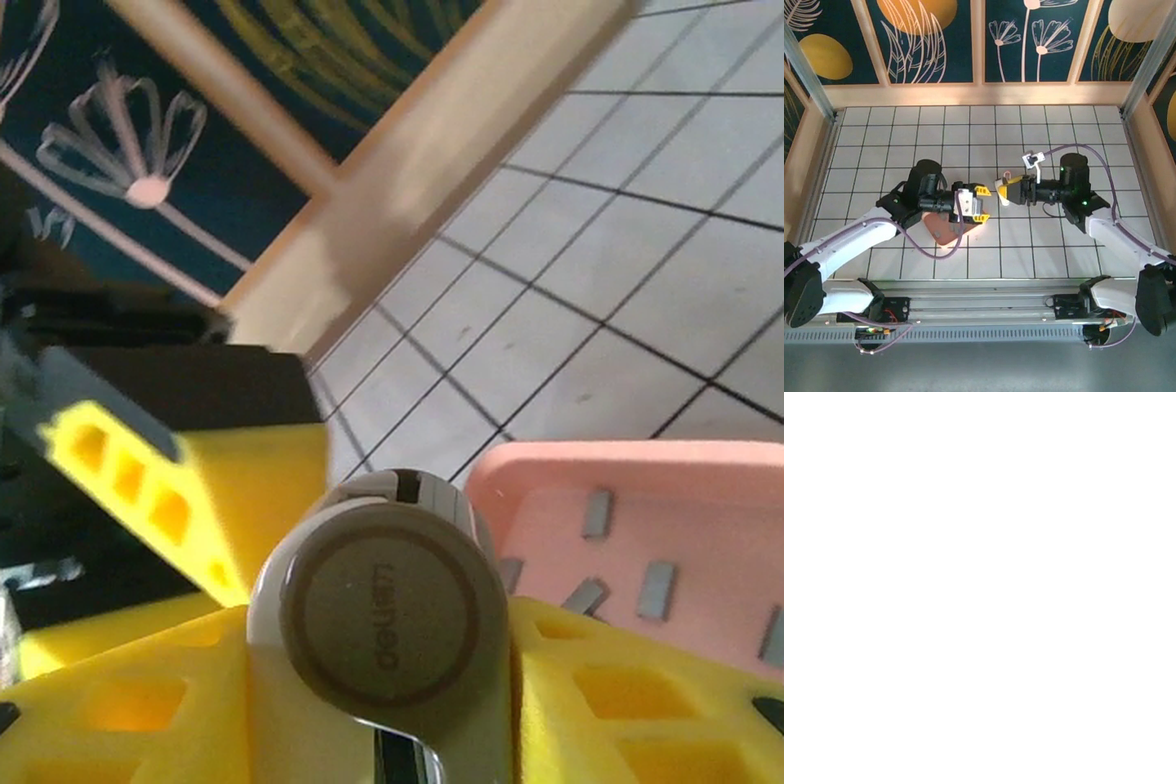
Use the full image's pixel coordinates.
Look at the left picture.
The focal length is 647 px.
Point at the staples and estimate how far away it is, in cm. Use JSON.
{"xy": [654, 589], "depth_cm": 30.5}
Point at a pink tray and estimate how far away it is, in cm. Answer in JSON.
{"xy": [724, 492], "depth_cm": 30.5}
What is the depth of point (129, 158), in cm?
66.2
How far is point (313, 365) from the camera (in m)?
0.742
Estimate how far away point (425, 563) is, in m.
0.074
